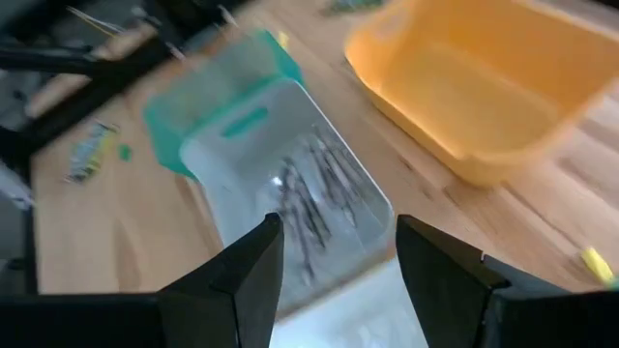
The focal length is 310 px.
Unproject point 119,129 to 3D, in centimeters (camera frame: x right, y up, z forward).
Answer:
(-31.0, 7.1, 49.2)

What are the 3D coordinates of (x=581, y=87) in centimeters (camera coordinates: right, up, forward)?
(22.4, 7.3, 26.1)

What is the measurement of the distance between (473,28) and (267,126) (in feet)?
0.80

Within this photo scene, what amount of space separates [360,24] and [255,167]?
25.1cm

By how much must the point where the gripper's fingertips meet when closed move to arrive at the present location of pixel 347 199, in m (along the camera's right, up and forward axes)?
(0.022, -0.008, 0.208)

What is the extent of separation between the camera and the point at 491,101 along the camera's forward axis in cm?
32.2

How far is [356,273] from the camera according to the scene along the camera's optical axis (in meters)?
0.21

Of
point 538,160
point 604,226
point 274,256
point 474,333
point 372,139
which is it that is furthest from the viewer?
point 372,139

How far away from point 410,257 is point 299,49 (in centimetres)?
41.6

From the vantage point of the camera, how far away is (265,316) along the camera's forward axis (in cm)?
7.8

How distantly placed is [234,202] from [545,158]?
1.026 feet

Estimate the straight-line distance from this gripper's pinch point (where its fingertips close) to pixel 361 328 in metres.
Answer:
0.19

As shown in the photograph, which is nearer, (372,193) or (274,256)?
(274,256)

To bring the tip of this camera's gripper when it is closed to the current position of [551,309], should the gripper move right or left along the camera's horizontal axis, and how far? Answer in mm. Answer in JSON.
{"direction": "right", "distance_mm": 24}

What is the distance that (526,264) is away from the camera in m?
0.25

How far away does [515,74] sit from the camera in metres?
0.32

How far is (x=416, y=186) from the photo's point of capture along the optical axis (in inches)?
12.19

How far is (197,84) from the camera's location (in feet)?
1.36

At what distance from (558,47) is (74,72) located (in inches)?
24.68

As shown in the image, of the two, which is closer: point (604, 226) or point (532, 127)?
point (604, 226)

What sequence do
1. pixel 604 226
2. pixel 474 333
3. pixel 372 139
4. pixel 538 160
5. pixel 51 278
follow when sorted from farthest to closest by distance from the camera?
1. pixel 51 278
2. pixel 372 139
3. pixel 538 160
4. pixel 604 226
5. pixel 474 333

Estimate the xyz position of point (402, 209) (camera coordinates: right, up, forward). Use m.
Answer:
(0.084, -0.034, 0.303)

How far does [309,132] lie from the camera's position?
0.36 m

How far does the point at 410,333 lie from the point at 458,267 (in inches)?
8.59

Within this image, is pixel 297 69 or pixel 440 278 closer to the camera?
pixel 440 278

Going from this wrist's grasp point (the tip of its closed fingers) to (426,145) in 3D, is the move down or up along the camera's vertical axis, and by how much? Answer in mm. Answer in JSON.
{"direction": "up", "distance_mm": 46}

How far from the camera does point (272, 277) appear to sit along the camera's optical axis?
0.274ft
